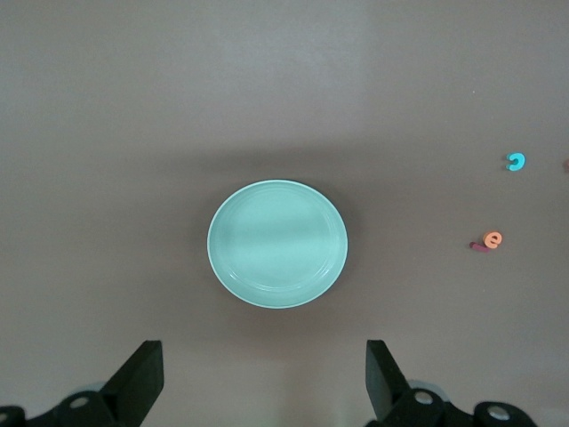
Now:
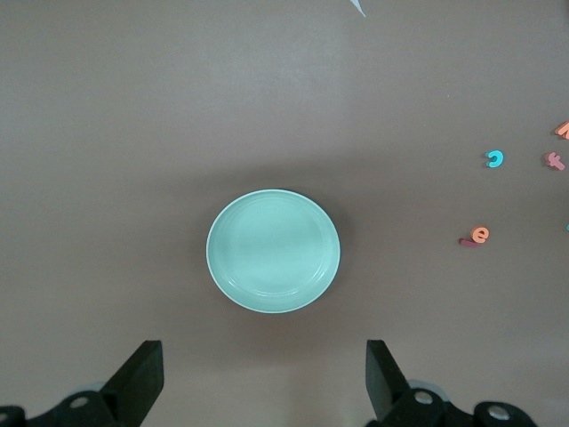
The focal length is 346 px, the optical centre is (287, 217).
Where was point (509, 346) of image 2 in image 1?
[511, 353]
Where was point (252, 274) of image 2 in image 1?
[253, 267]
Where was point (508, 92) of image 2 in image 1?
[538, 91]
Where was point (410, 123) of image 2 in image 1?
[431, 118]
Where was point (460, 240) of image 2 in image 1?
[471, 244]
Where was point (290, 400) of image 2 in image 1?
[284, 396]
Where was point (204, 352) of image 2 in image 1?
[199, 344]
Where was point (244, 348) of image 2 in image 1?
[241, 341]
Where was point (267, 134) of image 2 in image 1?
[278, 121]
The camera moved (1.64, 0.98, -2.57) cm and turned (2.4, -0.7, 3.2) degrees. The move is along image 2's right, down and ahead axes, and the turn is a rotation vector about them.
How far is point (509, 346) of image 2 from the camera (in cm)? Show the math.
Match in image 1: (511, 353)
Lens distortion: small
With the camera's turn undone = (511, 353) rotated by (-2.4, 0.7, -3.2) degrees = (529, 358)
Parallax in x = 529 - 509 = 20 px
Pixels from centre = 529 - 287 = 242 px
Depth = (focal length · move right - pixels from centre · move ahead) / parallax = (346 · 1.64 - 242 · (-2.57)) / 20 = (567.44 - (-621.94)) / 20 = 1189.38 / 20 = 59.5 cm
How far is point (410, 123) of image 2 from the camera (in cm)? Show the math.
Match in image 1: (431, 118)
Lens distortion: small
With the camera's turn undone = (431, 118) rotated by (-2.4, 0.7, -3.2) degrees = (429, 125)
Parallax in x = 429 - 410 = 19 px
Pixels from centre = 429 - 287 = 142 px
Depth = (focal length · move right - pixels from centre · move ahead) / parallax = (346 · 1.64 - 142 · (-2.57)) / 19 = (567.44 - (-364.94)) / 19 = 932.38 / 19 = 49.1 cm
